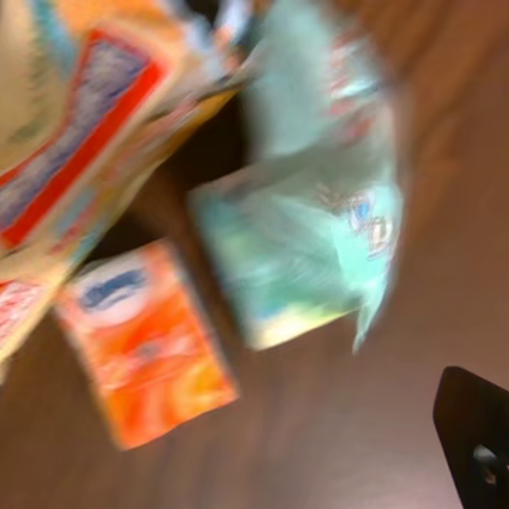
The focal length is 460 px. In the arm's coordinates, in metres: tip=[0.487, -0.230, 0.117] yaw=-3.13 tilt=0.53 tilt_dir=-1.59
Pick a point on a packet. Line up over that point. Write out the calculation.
Packet: pixel (130, 317)
Going straight down, the gripper lands at: (187, 362)
Error right in the image ≈ -0.023 m
Error up in the image ≈ 0.018 m
Image right, in the arm's axes = (cos(yaw), sin(yaw)) = (cos(-3.13), sin(-3.13)) = (-1.000, -0.012)
Image up, in the arm's axes = (-sin(yaw), cos(yaw)) = (0.012, -1.000)
Move = error right * image right + error up * image up = -0.023 * (-1.000, -0.012) + 0.018 * (0.012, -1.000) = (0.023, -0.018) m
Goal = tip + move = (0.487, -0.230) + (0.023, -0.018) = (0.510, -0.248) m
Distance to move = sqrt(0.023^2 + (-0.018)^2) = 0.029 m
Lined up before moving (within 0.02 m)? 0.029 >= 0.02, so no
